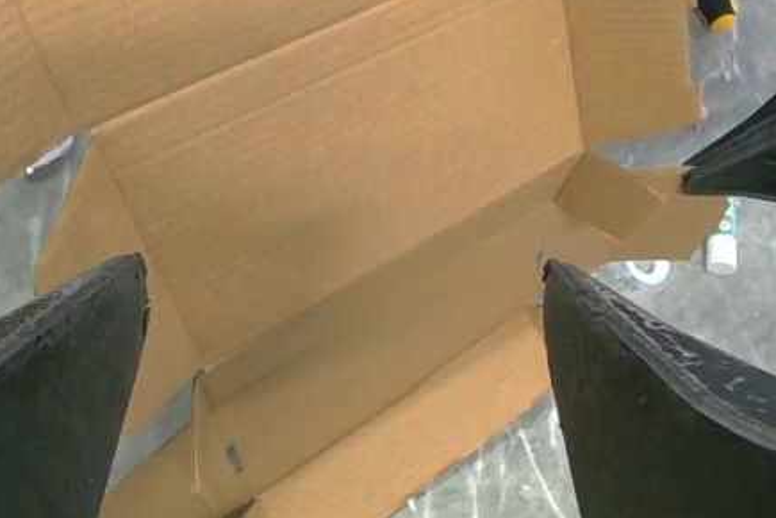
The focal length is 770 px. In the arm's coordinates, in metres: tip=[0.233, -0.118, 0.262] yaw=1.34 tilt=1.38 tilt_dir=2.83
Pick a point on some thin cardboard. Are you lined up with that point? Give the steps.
Thin cardboard: at (346, 61)
Spot straight below the gripper: (138, 446)
Error right in the image ≈ 0.021 m
Error up in the image ≈ 0.094 m
Image right, in the arm's axes = (cos(yaw), sin(yaw)) = (cos(1.34), sin(1.34)) = (0.229, 0.973)
Image up, in the arm's axes = (-sin(yaw), cos(yaw)) = (-0.973, 0.229)
Move = error right × image right + error up × image up = 0.021 × (0.229, 0.973) + 0.094 × (-0.973, 0.229) = (-0.087, 0.042) m
Target = tip + move = (0.233, -0.118) + (-0.087, 0.042) = (0.146, -0.076) m
Distance to move = √((-0.087)² + 0.042²) = 0.097 m
Lined up (within 0.02 m)? 0.097 ≥ 0.02, so no
